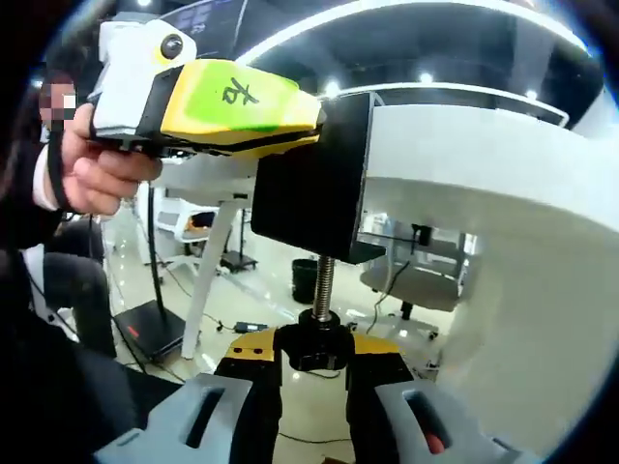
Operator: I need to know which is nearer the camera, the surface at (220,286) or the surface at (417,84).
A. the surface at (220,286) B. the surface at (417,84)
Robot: A
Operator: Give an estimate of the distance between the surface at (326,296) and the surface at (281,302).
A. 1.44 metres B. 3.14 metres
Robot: A
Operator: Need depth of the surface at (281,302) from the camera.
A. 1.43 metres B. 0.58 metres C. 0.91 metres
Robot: A
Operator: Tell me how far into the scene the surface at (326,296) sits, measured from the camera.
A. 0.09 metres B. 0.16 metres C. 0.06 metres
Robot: A
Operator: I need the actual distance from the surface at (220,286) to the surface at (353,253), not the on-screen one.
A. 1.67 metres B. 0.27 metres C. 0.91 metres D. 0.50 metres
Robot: A
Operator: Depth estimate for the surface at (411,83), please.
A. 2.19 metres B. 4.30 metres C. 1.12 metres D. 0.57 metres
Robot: A
